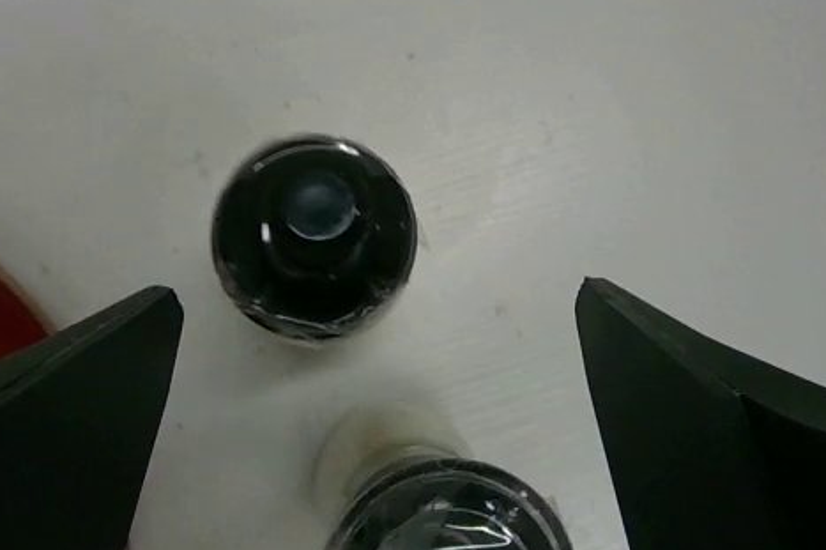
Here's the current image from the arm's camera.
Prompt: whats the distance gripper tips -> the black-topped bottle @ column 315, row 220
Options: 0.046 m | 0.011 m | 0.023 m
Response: 0.046 m

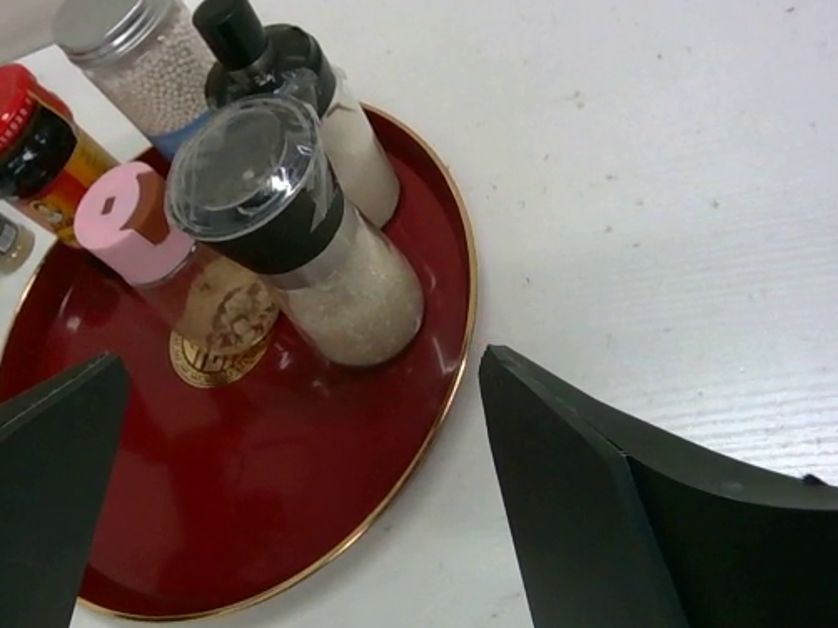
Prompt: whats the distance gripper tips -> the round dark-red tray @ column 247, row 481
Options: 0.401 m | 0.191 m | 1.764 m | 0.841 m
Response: 0.191 m

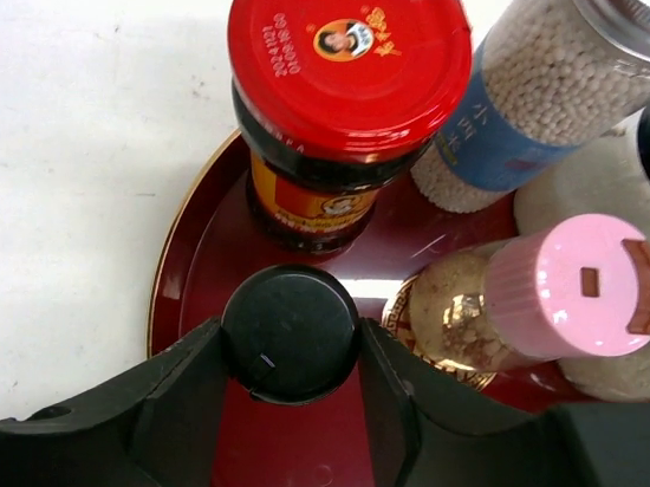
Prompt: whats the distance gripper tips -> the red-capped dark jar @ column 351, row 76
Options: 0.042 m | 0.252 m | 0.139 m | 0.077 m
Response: 0.077 m

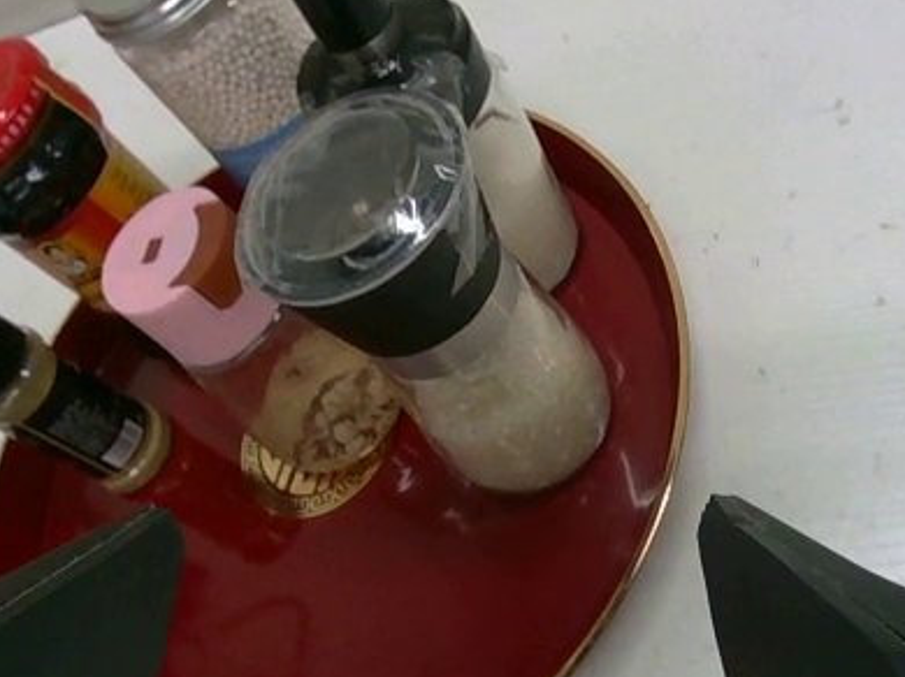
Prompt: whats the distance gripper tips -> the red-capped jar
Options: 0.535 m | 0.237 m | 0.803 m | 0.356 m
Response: 0.237 m

